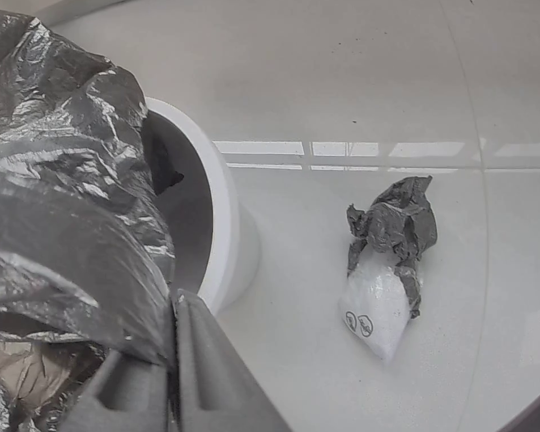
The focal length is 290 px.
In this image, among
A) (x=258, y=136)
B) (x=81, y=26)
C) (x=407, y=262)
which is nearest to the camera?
(x=407, y=262)

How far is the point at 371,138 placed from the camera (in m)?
0.428

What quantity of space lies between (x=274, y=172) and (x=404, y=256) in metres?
0.211

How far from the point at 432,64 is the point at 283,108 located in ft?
0.828

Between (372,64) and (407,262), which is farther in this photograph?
(372,64)

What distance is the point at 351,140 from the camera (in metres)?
0.432

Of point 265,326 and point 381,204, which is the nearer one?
point 381,204

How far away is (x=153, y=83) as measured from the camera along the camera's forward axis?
0.511 meters

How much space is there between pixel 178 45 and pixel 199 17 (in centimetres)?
8.3

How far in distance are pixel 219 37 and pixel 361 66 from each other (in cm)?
27.3

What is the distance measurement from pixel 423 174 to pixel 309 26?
31.2cm

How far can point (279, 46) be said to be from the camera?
0.475m

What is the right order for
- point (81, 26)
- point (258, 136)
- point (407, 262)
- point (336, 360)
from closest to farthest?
point (407, 262) → point (336, 360) → point (258, 136) → point (81, 26)

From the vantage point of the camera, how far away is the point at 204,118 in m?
0.478

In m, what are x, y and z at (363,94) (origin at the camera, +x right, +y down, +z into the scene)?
(0.152, -0.175, 0.439)

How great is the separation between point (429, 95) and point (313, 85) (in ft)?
0.593

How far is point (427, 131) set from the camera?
41.7 centimetres

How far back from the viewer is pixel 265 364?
0.403 metres

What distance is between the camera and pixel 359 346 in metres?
0.394

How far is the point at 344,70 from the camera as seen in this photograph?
0.449 metres

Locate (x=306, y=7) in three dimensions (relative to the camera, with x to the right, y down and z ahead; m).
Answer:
(0.095, -0.375, 0.479)

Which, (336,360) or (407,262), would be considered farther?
(336,360)

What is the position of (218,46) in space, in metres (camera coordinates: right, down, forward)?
(-0.083, -0.321, 0.498)
